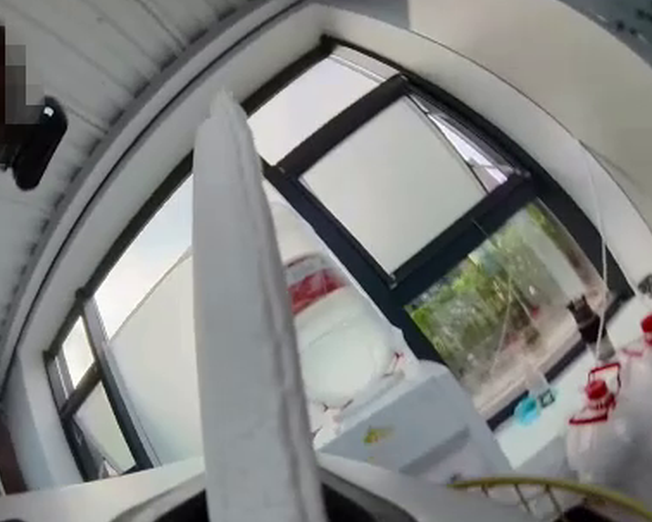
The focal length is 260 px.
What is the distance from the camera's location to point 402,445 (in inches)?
13.42

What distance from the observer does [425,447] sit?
1.100 feet

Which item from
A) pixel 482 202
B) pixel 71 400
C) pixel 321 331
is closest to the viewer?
pixel 321 331

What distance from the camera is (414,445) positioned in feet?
1.111

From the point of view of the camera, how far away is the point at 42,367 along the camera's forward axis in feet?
4.396

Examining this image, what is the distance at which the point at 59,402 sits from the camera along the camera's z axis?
125.7 cm

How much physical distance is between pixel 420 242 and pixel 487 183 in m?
0.515

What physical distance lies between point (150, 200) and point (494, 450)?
2.031 metres

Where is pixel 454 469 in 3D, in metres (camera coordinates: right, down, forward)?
(0.219, 0.303, 0.313)

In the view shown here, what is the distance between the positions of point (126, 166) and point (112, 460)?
2143 millimetres

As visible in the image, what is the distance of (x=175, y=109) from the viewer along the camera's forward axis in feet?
4.260

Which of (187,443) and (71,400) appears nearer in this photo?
(187,443)

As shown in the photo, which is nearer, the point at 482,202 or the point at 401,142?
the point at 482,202

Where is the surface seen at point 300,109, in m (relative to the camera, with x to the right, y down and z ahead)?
(-0.117, -0.909, 1.517)

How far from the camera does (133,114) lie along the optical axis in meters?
1.229

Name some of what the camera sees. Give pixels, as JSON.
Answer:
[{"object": "cushion", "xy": [252, 410]}]

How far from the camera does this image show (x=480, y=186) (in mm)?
1297

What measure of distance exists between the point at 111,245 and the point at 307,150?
1.522 m
